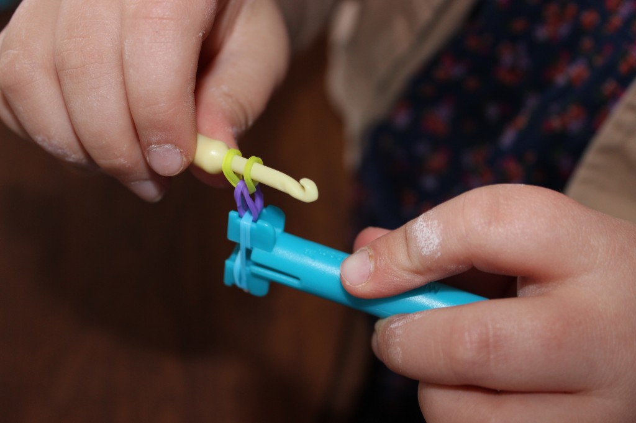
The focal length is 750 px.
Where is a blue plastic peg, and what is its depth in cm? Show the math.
Pixel: (313, 268)
Edge pixels: (229, 238), (482, 299)
Apparent size = √((482 - 229)² + (299 - 238)²) = 260 px
True size ≈ 5.4 cm
Distance = focal length × true size / apparent size = 750 × 5.4 / 260 = 15.6 cm
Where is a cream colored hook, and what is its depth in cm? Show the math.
Pixel: (258, 173)
Edge pixels: (196, 148), (317, 196)
Apparent size = √((317 - 196)² + (196 - 148)²) = 130 px
True size ≈ 2.6 cm
Distance = focal length × true size / apparent size = 750 × 2.6 / 130 = 15.0 cm
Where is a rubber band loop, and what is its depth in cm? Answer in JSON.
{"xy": [248, 201], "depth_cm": 15.0}
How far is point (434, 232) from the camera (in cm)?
14.2
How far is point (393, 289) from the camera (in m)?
0.148
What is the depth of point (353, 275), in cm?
14.7
